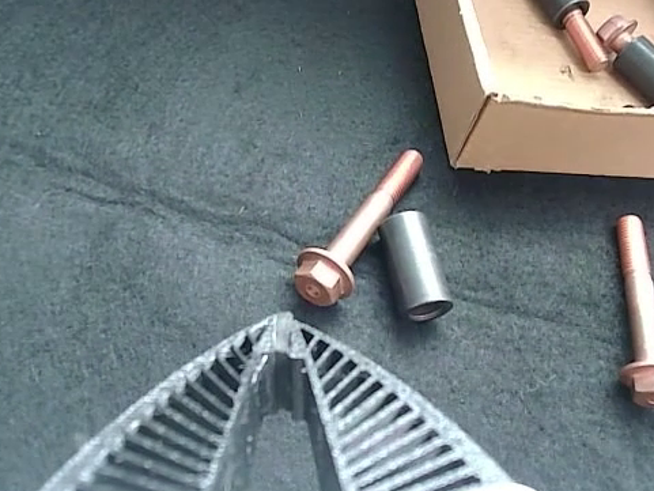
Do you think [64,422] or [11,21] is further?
[11,21]

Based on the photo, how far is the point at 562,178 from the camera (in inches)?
11.20

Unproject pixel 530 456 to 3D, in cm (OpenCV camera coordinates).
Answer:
(6.9, 7.1, 20.5)

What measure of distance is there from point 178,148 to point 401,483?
0.207 metres

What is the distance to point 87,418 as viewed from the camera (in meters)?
0.199

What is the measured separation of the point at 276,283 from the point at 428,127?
0.381 ft

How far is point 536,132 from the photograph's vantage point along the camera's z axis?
0.260 metres

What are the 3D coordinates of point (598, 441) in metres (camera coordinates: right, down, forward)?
(0.094, 0.068, 0.211)

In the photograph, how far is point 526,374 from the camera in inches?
8.79

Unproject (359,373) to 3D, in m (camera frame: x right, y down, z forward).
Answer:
(0.006, 0.023, 0.112)

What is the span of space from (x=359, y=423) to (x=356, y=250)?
140mm

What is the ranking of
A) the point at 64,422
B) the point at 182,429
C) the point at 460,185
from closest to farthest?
1. the point at 182,429
2. the point at 64,422
3. the point at 460,185

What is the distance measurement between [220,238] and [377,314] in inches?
2.68

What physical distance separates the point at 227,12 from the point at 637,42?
221mm

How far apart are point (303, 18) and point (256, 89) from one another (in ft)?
0.208

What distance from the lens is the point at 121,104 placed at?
10.91 inches

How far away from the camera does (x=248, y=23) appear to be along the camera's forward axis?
0.321 metres

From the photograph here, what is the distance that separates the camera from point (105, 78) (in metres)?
0.286

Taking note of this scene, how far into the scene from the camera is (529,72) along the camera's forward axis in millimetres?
331

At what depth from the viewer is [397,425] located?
3.87 inches

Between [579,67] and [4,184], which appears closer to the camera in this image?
[4,184]

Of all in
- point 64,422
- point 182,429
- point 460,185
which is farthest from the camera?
point 460,185
